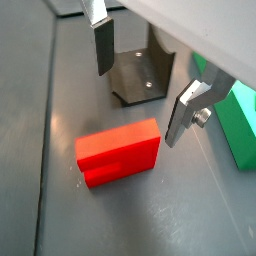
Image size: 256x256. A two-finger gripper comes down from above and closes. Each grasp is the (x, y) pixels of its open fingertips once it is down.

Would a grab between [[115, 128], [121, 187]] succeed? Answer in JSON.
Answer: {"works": true}

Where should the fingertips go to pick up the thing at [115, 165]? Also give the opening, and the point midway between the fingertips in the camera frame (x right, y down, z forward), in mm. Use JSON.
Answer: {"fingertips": [[120, 125], [132, 185]], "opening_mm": 70, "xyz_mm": [1, 24, 212]}

